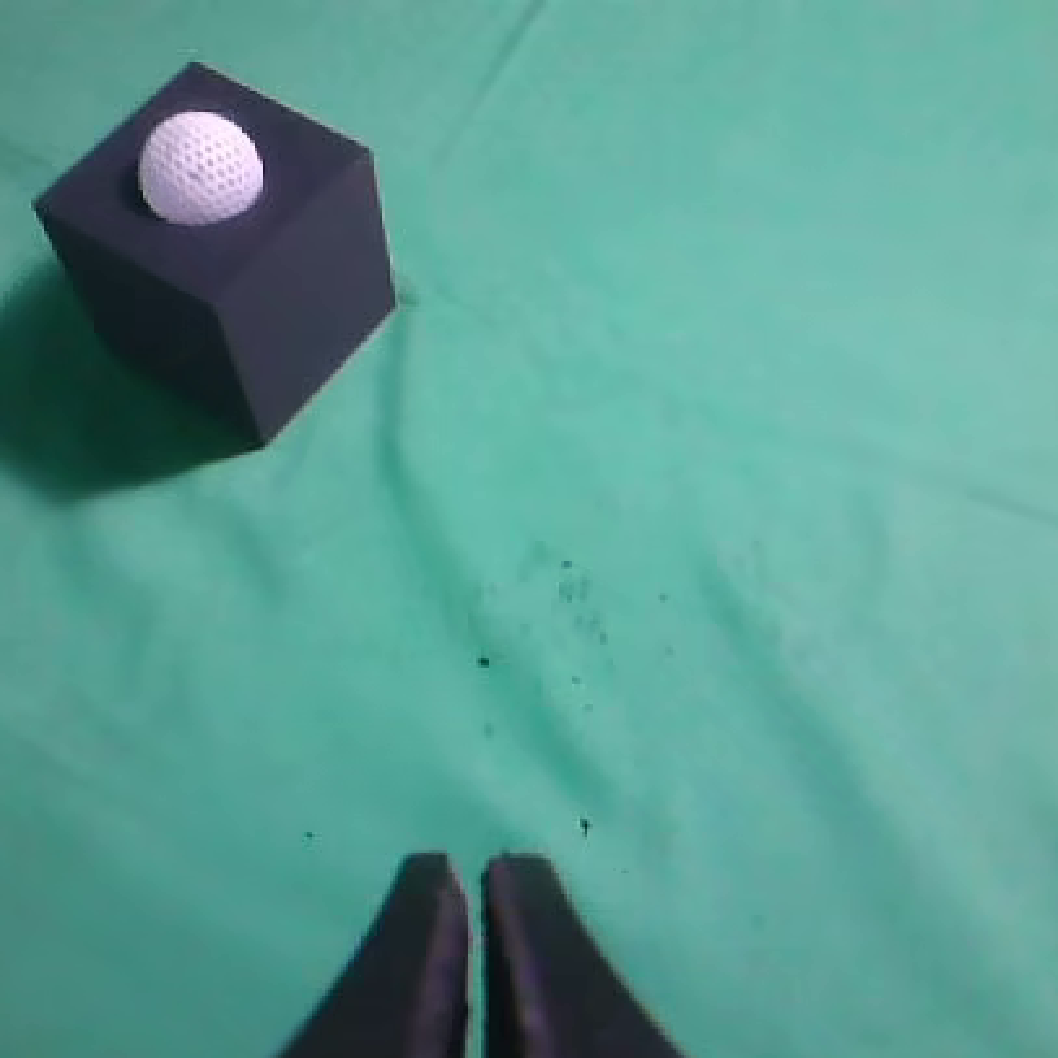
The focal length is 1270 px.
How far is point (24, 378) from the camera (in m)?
0.50
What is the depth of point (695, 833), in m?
0.40
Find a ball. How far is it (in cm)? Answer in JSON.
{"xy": [201, 167], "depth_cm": 41.2}
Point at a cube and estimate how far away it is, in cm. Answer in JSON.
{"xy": [258, 287], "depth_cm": 41.7}
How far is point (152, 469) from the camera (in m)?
0.47
